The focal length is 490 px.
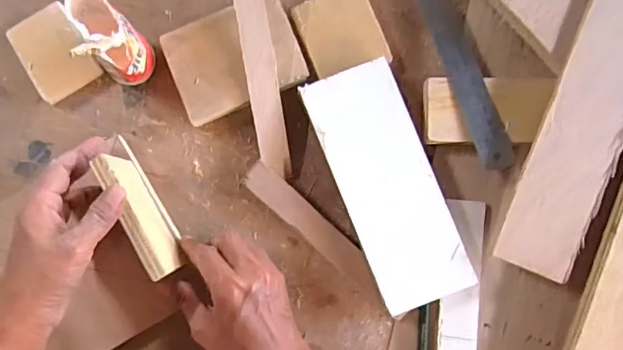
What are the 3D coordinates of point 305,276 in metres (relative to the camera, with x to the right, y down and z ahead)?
(-0.005, 0.083, 0.394)

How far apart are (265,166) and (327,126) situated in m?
0.06

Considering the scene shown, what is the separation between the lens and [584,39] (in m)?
0.40

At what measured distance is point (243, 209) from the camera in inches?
15.68

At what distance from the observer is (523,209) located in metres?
0.38

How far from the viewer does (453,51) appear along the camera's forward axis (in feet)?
1.34

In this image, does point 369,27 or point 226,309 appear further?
point 369,27

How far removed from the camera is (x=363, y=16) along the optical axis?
15.89 inches

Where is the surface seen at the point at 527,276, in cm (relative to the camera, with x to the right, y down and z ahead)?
(17.0, 8.1, 39.9)

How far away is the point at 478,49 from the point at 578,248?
6.86 inches

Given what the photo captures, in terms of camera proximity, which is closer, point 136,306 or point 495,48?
point 136,306

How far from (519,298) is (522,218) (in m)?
0.07

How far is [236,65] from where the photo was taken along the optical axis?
391 mm

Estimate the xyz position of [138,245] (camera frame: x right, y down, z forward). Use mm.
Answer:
(-119, 49, 325)

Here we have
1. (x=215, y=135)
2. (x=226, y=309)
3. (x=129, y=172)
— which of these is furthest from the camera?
(x=215, y=135)

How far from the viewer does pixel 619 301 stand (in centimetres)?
37.3

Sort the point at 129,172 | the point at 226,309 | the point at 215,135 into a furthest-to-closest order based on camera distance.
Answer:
the point at 215,135
the point at 129,172
the point at 226,309

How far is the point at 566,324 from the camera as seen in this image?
39.0 centimetres

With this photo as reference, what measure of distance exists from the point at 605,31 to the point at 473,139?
0.403 feet

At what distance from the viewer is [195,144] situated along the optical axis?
0.40 metres

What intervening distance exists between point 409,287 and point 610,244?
150mm

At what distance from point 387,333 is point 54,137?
1.045 ft
